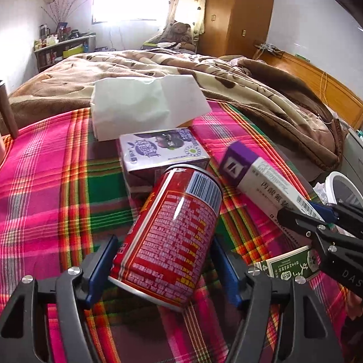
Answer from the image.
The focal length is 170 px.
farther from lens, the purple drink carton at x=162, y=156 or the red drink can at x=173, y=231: purple drink carton
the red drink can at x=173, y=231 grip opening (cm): 4.5
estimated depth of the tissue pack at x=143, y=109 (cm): 17.6
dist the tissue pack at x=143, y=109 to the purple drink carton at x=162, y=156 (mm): 78
